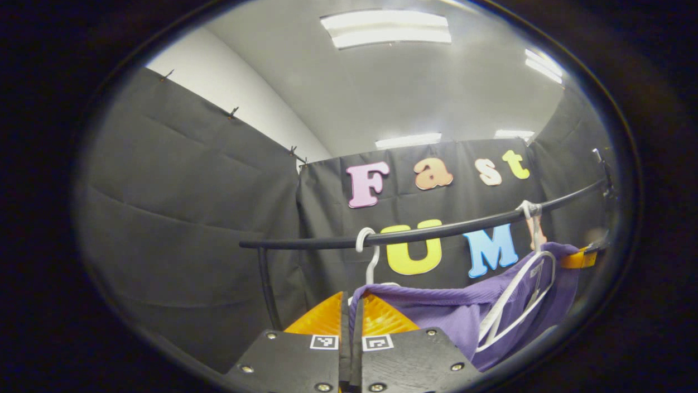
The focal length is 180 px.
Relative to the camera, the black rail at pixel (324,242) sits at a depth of 9.2 inches.
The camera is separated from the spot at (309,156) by 87.8 inches.
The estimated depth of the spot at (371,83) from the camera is 64.2 inches.
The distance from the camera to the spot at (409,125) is 97.9 inches.
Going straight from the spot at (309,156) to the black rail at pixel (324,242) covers 85.0 inches.
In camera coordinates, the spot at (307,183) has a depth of 47.0 inches.
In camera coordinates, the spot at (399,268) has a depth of 31.2 inches.
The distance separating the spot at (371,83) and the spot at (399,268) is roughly 80.3 inches.
